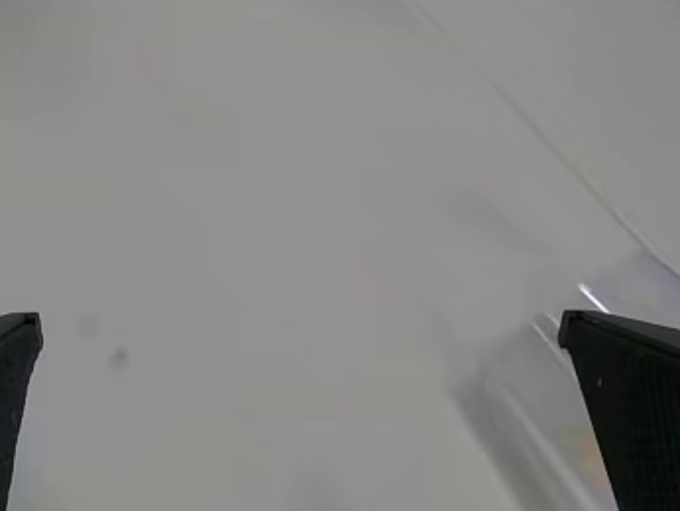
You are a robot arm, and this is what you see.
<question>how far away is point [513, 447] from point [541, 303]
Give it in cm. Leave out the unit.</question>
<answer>6.3</answer>
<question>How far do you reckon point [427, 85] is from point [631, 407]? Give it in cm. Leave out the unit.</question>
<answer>26.2</answer>
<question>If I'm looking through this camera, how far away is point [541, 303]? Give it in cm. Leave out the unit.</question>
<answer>28.7</answer>
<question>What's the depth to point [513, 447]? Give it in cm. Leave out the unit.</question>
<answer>24.2</answer>
